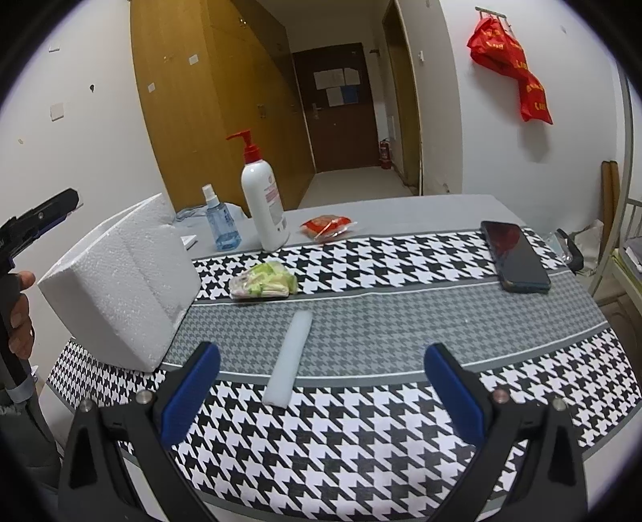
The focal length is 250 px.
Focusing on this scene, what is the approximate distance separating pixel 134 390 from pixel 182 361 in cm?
8.4

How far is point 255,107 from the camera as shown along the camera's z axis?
1.556 meters

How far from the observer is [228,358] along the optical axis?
0.239m

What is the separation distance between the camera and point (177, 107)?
1.057m

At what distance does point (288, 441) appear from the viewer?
160 mm

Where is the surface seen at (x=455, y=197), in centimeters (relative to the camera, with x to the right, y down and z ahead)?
(28.8, -16.3, 45.7)

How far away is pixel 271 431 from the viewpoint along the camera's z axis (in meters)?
0.169

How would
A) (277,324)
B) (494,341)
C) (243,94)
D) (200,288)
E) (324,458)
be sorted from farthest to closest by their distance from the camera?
(243,94) > (200,288) > (277,324) > (494,341) > (324,458)

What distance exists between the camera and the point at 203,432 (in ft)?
0.558

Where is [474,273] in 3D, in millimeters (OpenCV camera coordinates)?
(194, 1, 270)

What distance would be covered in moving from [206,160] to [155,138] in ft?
1.533

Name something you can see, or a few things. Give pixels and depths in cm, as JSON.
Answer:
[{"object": "white foam strip", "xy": [289, 357], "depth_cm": 21.6}, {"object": "houndstooth cloth", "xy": [360, 442], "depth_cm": 15.1}, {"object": "black phone", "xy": [515, 257], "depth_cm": 25.6}, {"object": "blue spray bottle", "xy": [219, 221], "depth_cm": 41.1}, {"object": "red packet", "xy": [324, 225], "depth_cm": 39.1}, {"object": "white pump bottle", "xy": [263, 201], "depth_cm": 35.2}]

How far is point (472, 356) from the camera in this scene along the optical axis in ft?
0.610

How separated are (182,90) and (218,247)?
1330mm

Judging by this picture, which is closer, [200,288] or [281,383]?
[281,383]

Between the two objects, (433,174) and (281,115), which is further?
(281,115)

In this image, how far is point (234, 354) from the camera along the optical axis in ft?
0.797

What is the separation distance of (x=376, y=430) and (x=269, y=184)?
0.348m
